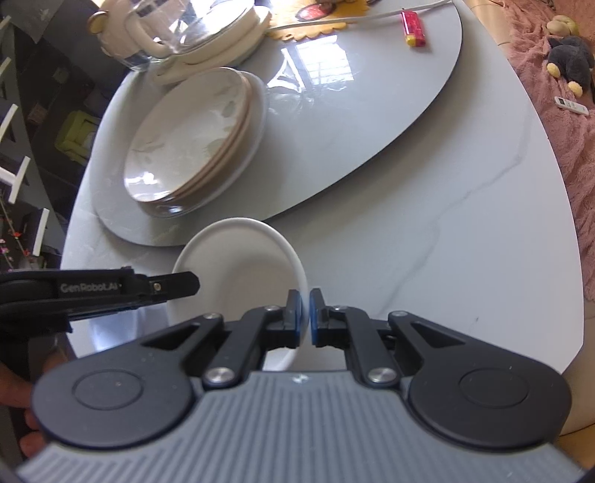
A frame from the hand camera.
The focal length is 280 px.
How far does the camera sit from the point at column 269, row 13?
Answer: The camera is 33.8 cm from the point at column 269, row 13.
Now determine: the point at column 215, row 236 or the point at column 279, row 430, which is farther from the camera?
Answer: The point at column 215, row 236 is deeper.
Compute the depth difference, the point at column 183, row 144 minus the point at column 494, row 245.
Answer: Roughly 10.4 cm farther from the camera.
